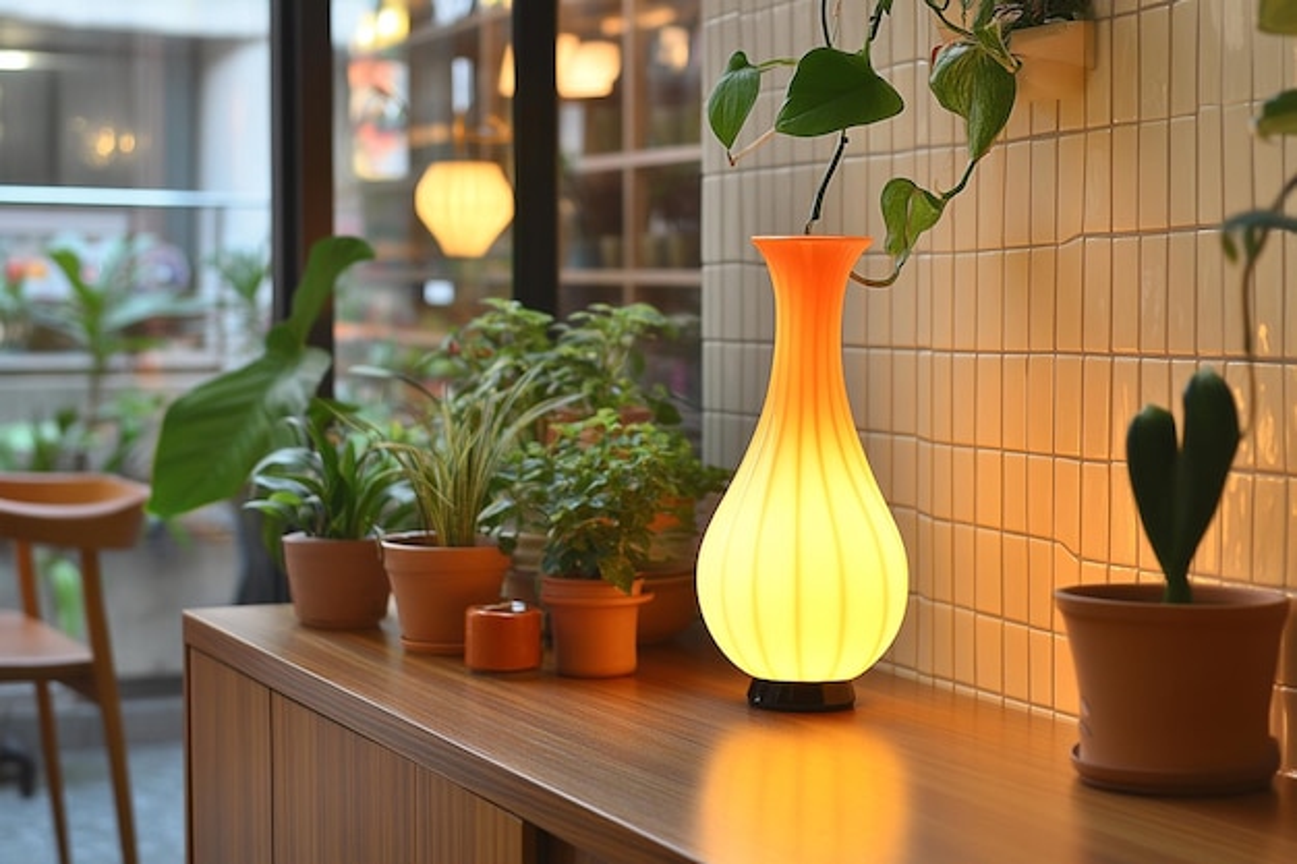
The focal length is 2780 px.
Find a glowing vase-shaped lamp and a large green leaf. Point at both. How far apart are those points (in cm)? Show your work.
Glowing vase-shaped lamp: at (802, 510), depth: about 239.1 cm
Large green leaf: at (247, 398), depth: about 317.2 cm
Difference across the image: about 59.9 cm
Depth difference = 317.2 - 239.1 = 78.1 cm
Straight-line distance = sqrt(difference across the image^2 + depth difference^2) = sqrt(59.9^2 + 78.1^2) = 98.4 cm
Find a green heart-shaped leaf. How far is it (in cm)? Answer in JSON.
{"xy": [1182, 473], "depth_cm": 213.7}
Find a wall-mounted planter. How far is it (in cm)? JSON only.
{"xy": [1049, 59], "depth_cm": 236.8}
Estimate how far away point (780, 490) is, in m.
2.405
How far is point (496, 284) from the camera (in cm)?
347.5
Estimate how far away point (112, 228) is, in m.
4.077
